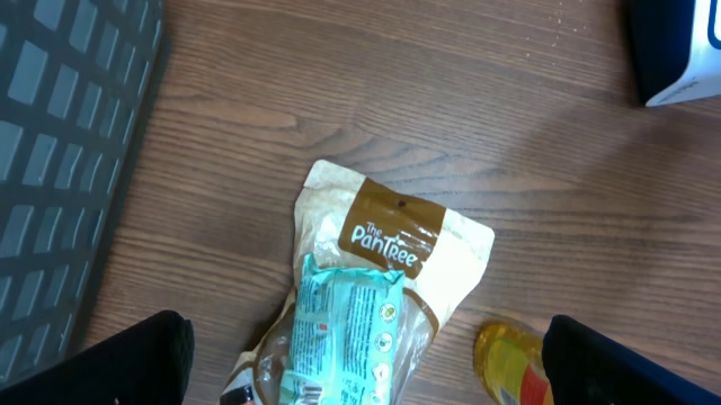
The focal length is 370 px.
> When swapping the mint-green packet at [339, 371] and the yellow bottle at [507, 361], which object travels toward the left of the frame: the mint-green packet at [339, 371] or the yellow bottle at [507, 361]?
the yellow bottle
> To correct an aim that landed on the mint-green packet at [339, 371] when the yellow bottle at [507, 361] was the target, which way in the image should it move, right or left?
right
